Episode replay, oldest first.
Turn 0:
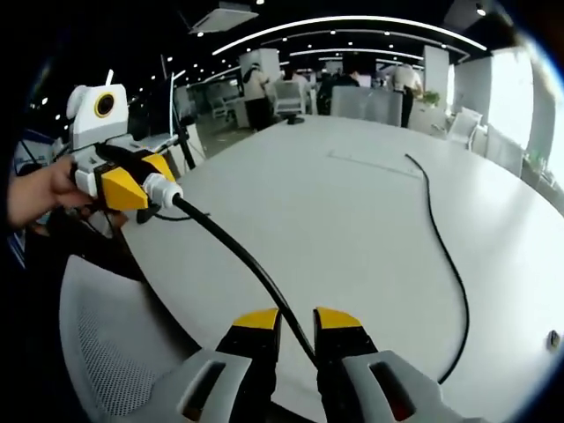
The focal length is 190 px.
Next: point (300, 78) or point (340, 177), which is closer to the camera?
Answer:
Point (340, 177).
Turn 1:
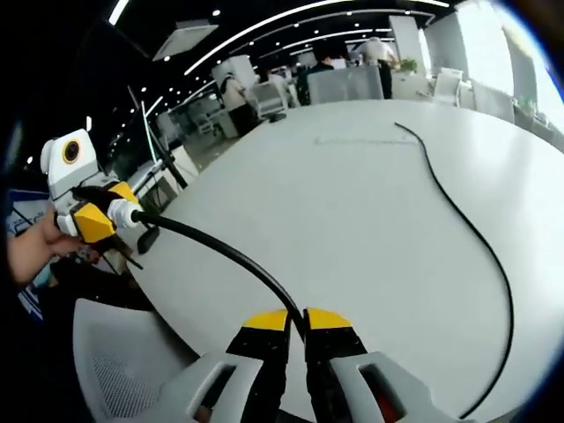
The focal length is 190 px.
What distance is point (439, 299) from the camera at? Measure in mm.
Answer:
148 millimeters.
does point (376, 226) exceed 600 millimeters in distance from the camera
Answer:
No.
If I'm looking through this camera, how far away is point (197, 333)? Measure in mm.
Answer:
210 millimeters.
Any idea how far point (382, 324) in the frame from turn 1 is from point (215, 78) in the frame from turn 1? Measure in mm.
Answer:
5768 millimeters.
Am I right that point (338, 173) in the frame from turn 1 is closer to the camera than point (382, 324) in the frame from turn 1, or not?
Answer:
No.
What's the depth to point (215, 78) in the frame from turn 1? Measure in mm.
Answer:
3732 millimeters.
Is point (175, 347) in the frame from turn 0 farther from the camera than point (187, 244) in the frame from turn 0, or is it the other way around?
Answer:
Point (187, 244) in the frame from turn 0.
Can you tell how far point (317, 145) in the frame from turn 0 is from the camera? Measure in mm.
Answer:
641 millimeters.
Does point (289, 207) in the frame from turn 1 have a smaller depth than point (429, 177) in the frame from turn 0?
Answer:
Yes.
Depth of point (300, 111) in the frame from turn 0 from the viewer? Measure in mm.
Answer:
2534 millimeters.
